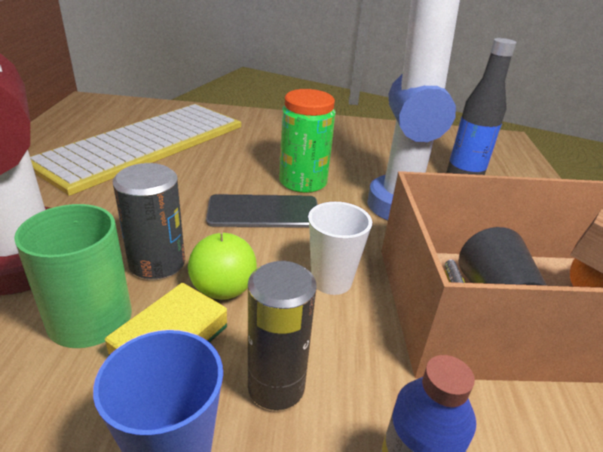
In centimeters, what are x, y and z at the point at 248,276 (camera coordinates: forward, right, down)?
(50.1, -5.7, 5.4)

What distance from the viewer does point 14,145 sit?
439 mm

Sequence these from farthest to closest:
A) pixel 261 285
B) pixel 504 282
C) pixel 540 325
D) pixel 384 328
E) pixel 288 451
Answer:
pixel 384 328 > pixel 504 282 > pixel 540 325 > pixel 288 451 > pixel 261 285

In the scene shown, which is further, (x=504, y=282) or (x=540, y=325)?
(x=504, y=282)

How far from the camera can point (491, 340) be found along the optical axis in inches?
16.76

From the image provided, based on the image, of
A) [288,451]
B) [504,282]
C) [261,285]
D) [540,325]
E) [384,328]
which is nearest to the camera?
[261,285]

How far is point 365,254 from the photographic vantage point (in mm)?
611

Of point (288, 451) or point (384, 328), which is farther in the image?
point (384, 328)

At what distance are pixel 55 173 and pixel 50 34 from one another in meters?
0.385

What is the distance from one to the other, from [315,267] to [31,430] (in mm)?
305

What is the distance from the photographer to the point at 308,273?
1.204ft

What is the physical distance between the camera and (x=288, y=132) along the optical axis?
67.8 cm

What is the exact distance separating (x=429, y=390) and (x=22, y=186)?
444 millimetres

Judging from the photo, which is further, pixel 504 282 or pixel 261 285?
pixel 504 282

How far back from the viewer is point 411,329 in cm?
47.0

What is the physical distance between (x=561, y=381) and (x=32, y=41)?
98.1 centimetres

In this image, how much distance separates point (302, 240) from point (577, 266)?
1.058ft

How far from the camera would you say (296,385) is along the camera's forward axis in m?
0.400

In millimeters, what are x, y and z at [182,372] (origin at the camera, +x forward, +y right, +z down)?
(368, -93, 115)

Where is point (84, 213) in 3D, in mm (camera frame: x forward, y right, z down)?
(463, -215, -12)

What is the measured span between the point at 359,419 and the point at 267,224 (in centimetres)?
30.2

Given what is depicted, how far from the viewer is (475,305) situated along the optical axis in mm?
399

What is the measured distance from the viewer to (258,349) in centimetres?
37.3
